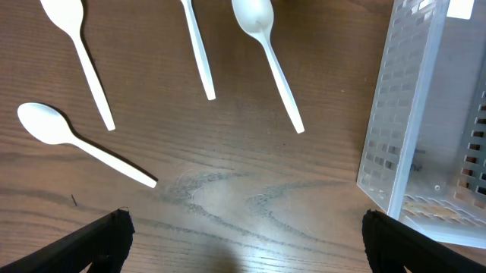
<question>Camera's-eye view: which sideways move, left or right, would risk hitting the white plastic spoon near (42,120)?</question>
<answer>left</answer>
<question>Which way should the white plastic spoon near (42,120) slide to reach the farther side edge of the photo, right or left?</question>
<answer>right</answer>
